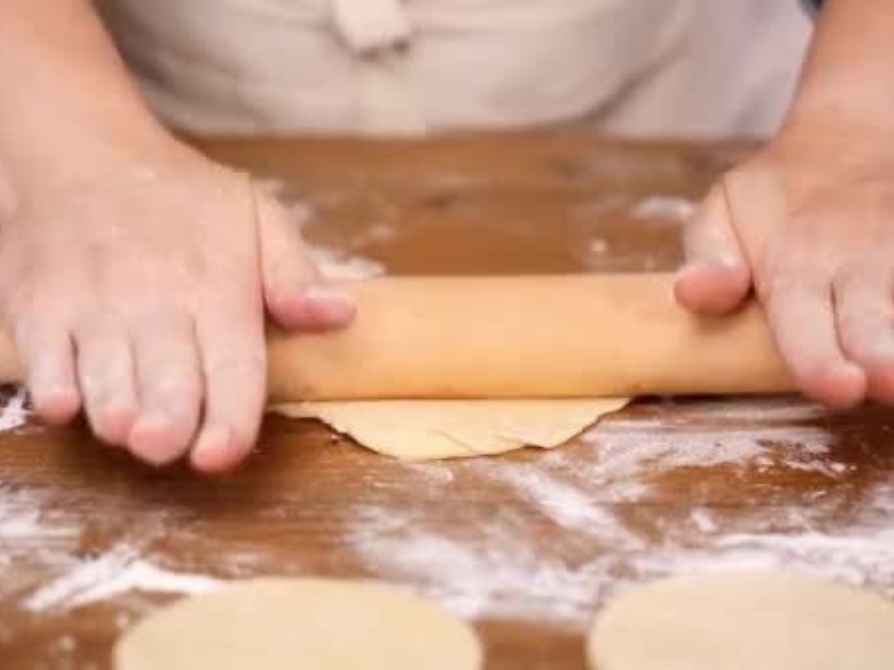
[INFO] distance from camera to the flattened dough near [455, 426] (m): 0.662
